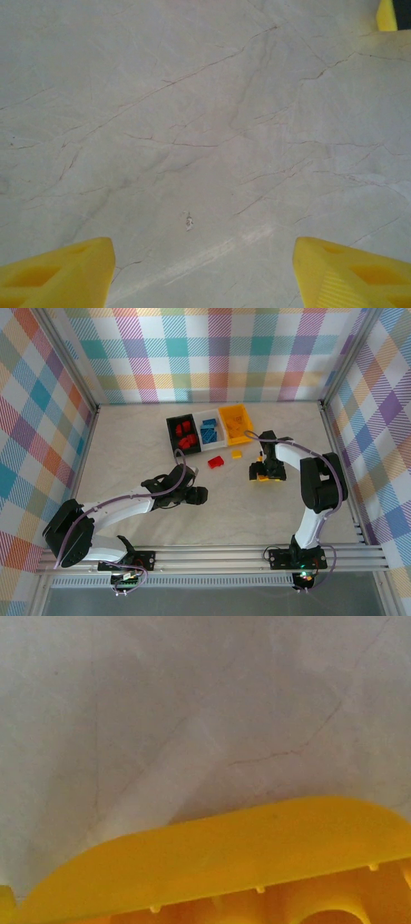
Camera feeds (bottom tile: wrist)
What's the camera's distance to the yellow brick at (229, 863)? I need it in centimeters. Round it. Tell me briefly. The estimated depth of the yellow brick at (229, 863) from the camera is 7 centimeters.
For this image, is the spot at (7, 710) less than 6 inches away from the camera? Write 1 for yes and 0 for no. 1
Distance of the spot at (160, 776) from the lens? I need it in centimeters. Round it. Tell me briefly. The depth of the spot at (160, 776) is 8 centimeters.
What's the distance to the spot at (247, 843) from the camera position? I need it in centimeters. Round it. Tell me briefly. From the viewpoint of this photo, the spot at (247, 843) is 7 centimeters away.
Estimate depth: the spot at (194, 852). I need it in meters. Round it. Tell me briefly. The range from the camera to the spot at (194, 852) is 0.08 meters.
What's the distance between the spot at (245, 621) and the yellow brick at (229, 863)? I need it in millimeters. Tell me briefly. The distance from the spot at (245, 621) to the yellow brick at (229, 863) is 38 millimeters.
